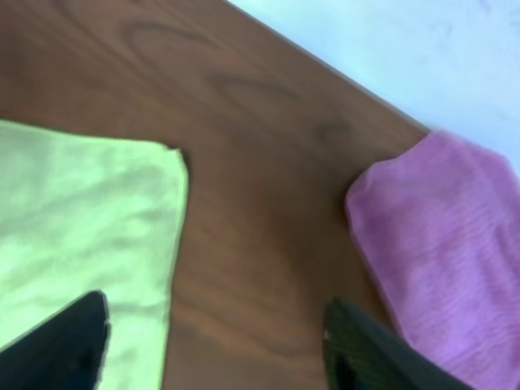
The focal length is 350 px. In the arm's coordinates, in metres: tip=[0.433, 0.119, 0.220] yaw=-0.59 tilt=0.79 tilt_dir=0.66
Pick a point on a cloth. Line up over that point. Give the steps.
Cloth: at (450, 234)
Going straight down, the gripper lands at: (137, 310)
Error right in the image ≈ 0.310 m
Error up in the image ≈ 0.076 m
Image right, in the arm's axes = (cos(yaw), sin(yaw)) = (cos(-0.59), sin(-0.59)) = (0.831, -0.556)
Image up, in the arm's axes = (-sin(yaw), cos(yaw)) = (0.556, 0.831)
Move = error right * image right + error up * image up = 0.310 * (0.831, -0.556) + 0.076 * (0.556, 0.831) = (0.300, -0.109) m
Target = tip + move = (0.433, 0.119) + (0.300, -0.109) = (0.733, 0.010) m
Distance to move = sqrt(0.300^2 + (-0.109)^2) = 0.319 m
Lined up already (within 0.02 m)? 0.319 >= 0.02, so no
